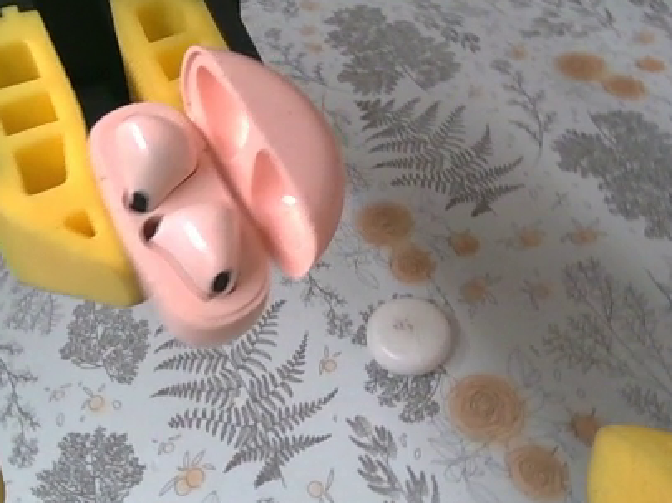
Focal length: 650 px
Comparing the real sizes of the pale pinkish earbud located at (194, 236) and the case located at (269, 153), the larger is the case.
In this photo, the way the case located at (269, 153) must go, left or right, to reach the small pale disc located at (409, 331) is right.
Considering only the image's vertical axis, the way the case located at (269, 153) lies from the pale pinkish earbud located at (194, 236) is up.
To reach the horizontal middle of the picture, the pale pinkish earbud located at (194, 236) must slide right.
